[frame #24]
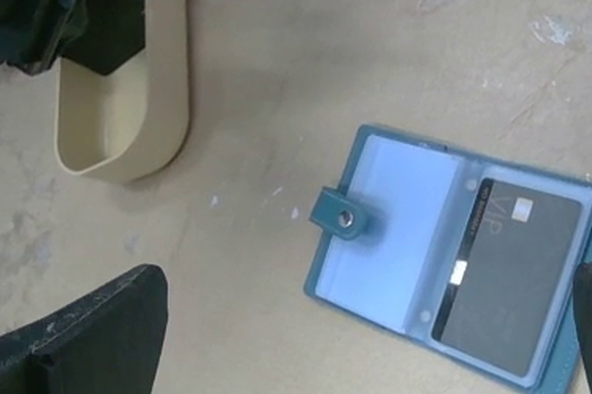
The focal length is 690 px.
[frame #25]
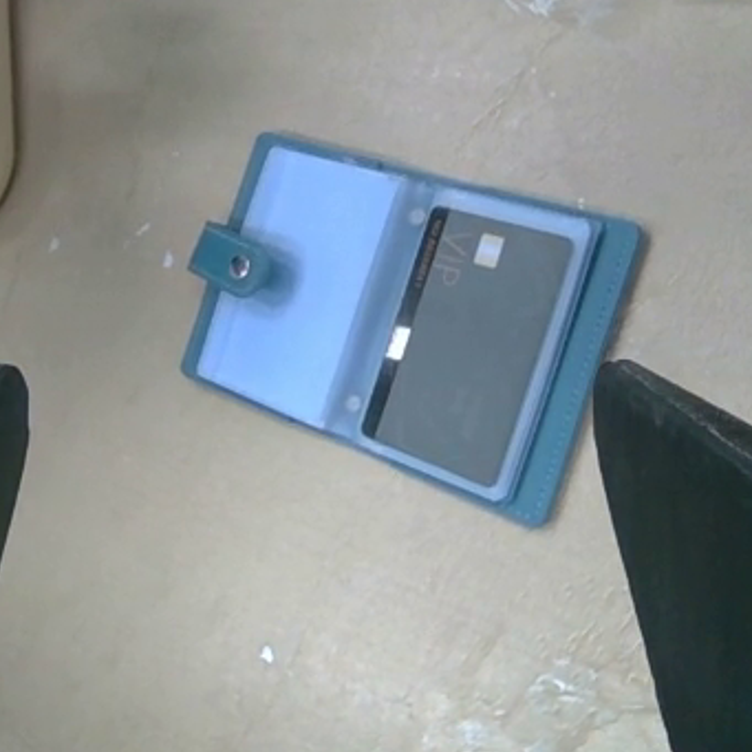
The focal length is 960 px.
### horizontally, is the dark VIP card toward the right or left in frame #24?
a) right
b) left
a) right

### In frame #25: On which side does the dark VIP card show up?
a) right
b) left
a) right

